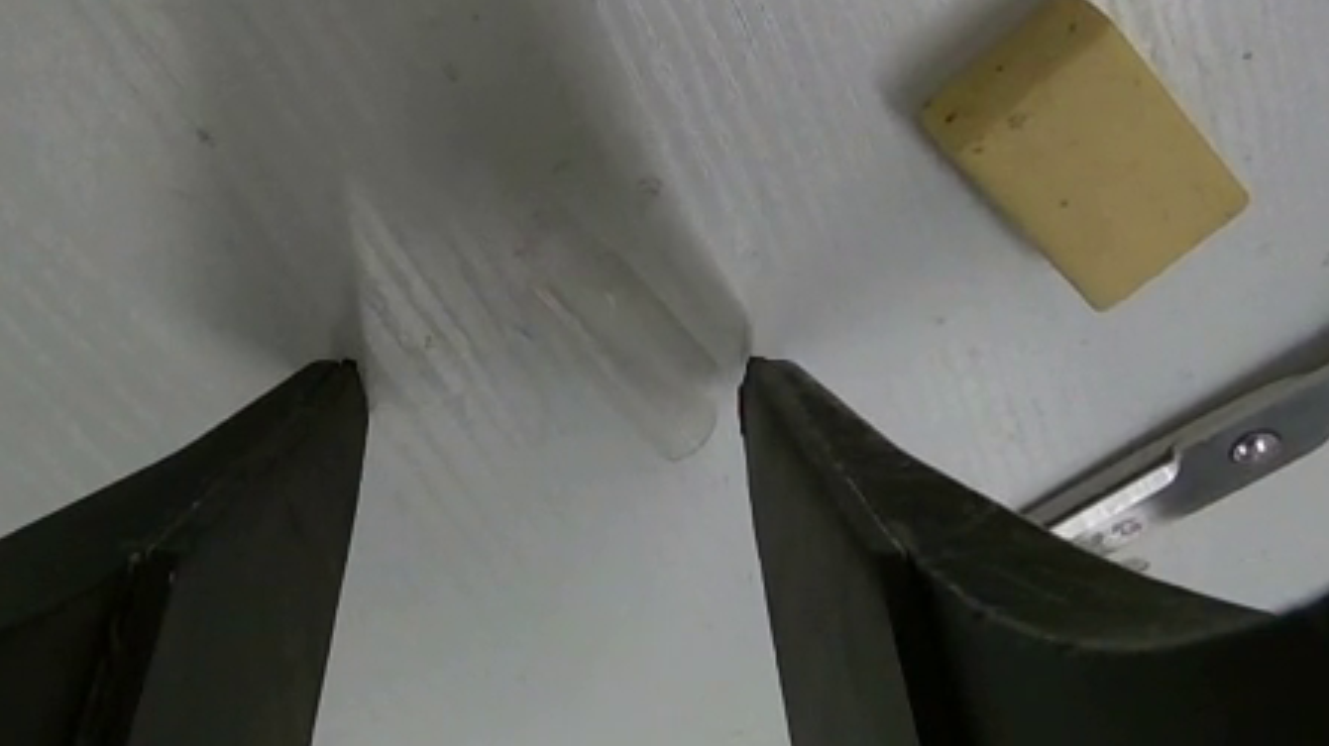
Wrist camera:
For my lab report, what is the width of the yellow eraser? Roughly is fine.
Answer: 2 cm
